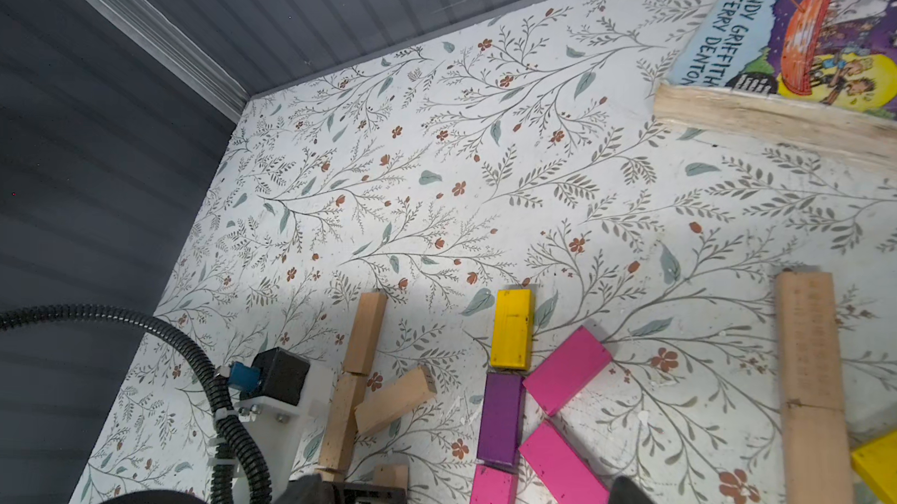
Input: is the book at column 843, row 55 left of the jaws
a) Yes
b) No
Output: b
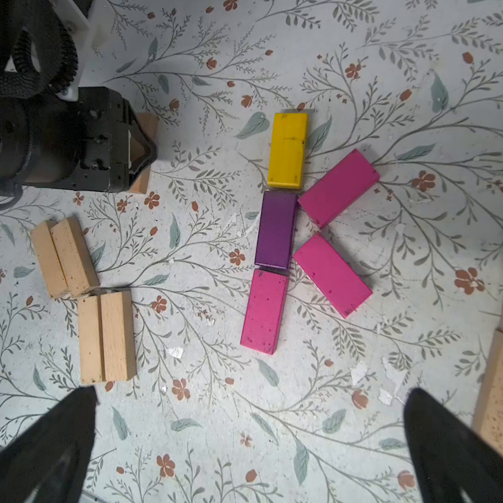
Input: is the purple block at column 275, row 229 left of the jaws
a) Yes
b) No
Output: b
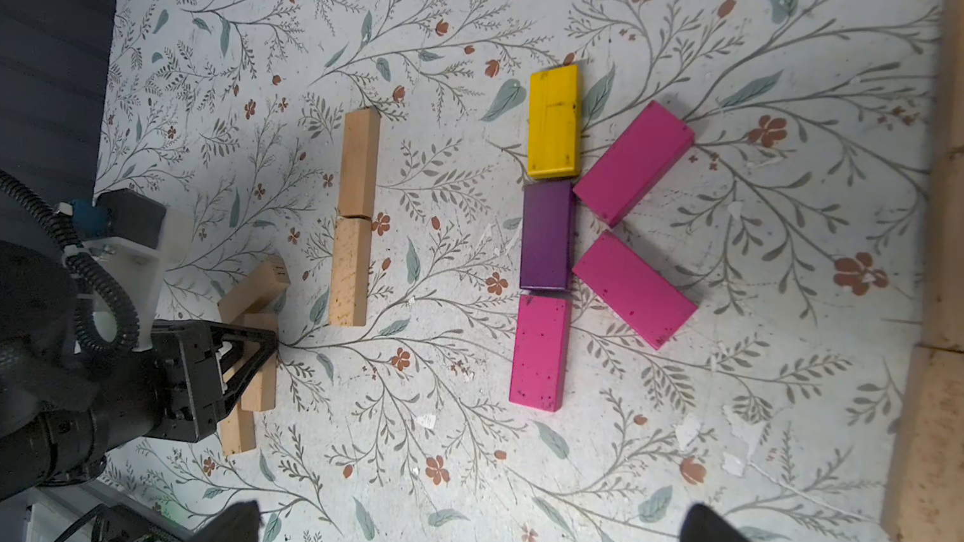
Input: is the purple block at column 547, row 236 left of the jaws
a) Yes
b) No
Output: b
